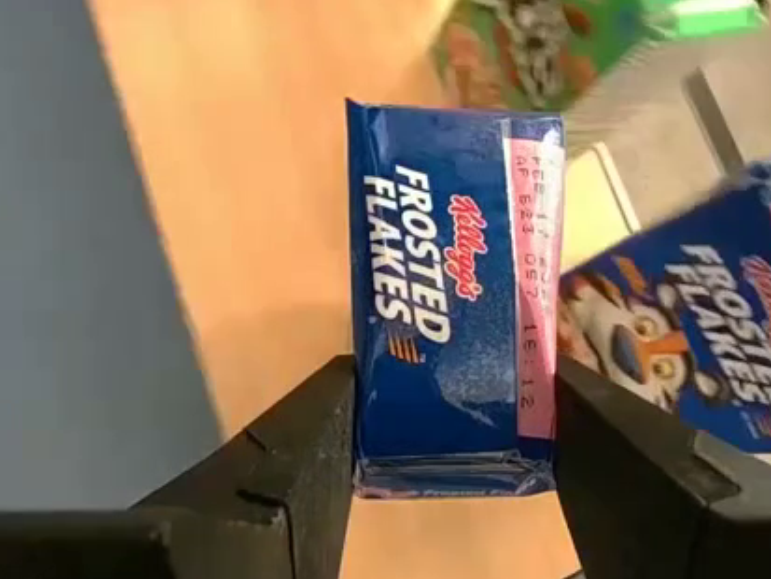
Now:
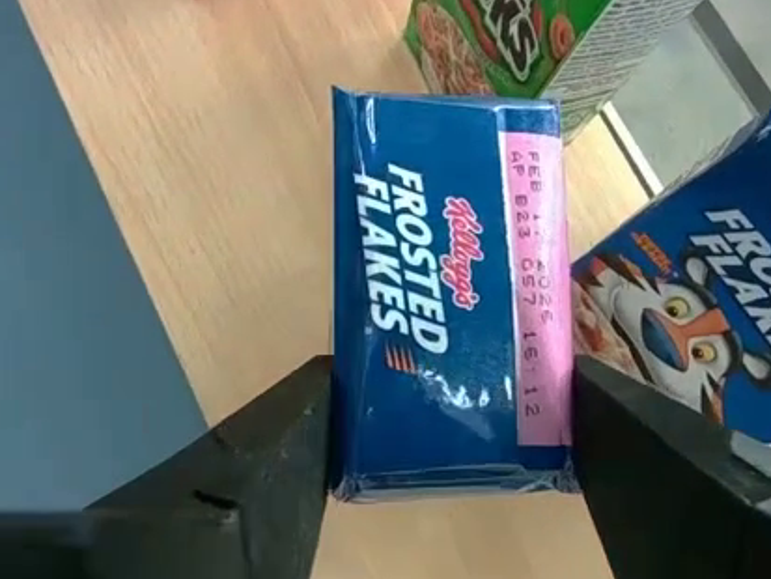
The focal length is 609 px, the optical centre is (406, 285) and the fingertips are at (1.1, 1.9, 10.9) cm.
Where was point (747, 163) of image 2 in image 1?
[722, 208]
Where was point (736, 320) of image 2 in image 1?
[695, 342]
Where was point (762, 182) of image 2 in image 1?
[733, 225]
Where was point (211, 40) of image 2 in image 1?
[256, 25]
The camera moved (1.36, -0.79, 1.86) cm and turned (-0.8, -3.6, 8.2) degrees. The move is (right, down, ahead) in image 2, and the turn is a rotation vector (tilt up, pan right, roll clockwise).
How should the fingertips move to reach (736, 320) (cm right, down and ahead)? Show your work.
Match in image 1: (695, 342)
Lens distortion: small
Corrected for the turn = (695, 342) rotated by (0.8, 3.6, -8.2) degrees = (748, 289)
Parallax in y = 289 − 320 = -31 px
Pixels from centre = 289 − 285 = 4 px
Depth = (focal length × move down − pixels from centre × move ahead) / parallax = (609 × (-0.79) − 4 × 1.86) / (-31) = (-481.11 − 7.44) / (-31) = -488.55 / (-31) = 15.8 cm
Right of the camera = (x − centre x) × depth / focal length = (736 − 406) × 15.8 / 609 = 8.6 cm
Down from the camera = (y − centre y) × depth / focal length = (320 − 285) × 15.8 / 609 = 0.9 cm
Offset = (right, down, depth) − fingertips = (8.6, 0.9, 15.8) − (1.1, 1.9, 10.9) = (7.5, -1.0, 4.9) cm
Would the fingertips close on that exact spot? no
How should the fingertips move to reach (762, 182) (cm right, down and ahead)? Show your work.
Match in image 1: (733, 225)
Lens distortion: small
Corrected for the turn = (733, 225) rotated by (0.8, 3.6, -8.2) degrees = (772, 163)
Parallax in y = 163 − 182 = -19 px
Pixels from centre = 163 − 285 = -122 px
Depth = (focal length × move down − pixels from centre × move ahead) / parallax = (609 × (-0.79) − (-122) × 1.86) / (-19) = (-481.11 − (-226.92)) / (-19) = -254.19 / (-19) = 13.4 cm
Right of the camera = (x − centre x) × depth / focal length = (762 − 406) × 13.4 / 609 = 7.8 cm
Down from the camera = (y − centre y) × depth / focal length = (182 − 285) × 13.4 / 609 = -2.3 cm
Offset = (right, down, depth) − fingertips = (7.8, -2.3, 13.4) − (1.1, 1.9, 10.9) = (6.7, -4.2, 2.5) cm
Would the fingertips close on that exact spot? no
